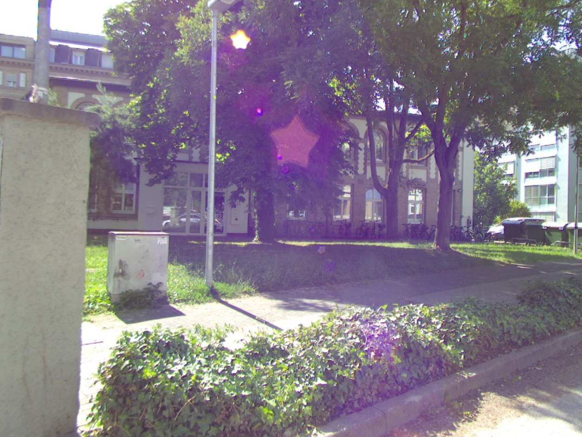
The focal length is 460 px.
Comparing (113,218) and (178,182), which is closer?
(113,218)

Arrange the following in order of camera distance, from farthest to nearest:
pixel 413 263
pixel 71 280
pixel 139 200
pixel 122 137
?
pixel 139 200
pixel 122 137
pixel 413 263
pixel 71 280

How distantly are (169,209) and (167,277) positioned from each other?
18.4m

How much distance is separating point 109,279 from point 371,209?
23945 mm

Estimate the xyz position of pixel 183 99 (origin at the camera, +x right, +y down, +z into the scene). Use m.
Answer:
(-3.30, -3.52, 14.17)

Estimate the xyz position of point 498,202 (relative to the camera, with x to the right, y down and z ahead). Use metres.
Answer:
(20.02, -1.50, 44.33)

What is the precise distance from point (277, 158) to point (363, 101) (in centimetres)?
541

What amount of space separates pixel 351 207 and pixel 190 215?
9706mm

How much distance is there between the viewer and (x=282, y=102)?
439 inches

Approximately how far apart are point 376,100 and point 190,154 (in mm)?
19755

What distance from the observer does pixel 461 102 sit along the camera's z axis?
41.5 feet

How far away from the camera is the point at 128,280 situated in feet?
21.7

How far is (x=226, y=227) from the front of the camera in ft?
80.6

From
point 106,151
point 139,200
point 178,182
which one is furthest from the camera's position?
point 178,182

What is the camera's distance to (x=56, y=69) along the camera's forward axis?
277 cm

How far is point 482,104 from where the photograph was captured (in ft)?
27.3

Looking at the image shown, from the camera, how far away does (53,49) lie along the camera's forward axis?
2.82 m

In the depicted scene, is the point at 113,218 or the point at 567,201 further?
the point at 567,201

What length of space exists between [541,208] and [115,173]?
161ft

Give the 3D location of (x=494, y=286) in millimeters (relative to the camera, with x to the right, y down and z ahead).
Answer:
(3887, 1253, 8819)

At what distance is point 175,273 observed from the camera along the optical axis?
880cm

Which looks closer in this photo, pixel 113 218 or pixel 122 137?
pixel 122 137

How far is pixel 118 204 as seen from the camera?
2563 centimetres
